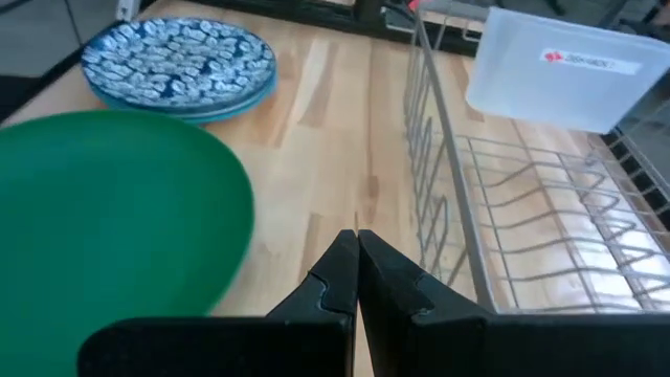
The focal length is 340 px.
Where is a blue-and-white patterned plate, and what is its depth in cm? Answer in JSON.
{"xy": [178, 66], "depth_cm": 41.1}
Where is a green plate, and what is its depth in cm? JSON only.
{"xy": [127, 195], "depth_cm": 29.6}
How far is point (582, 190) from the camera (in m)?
0.405
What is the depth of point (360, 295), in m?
0.091
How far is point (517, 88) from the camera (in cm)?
36.6
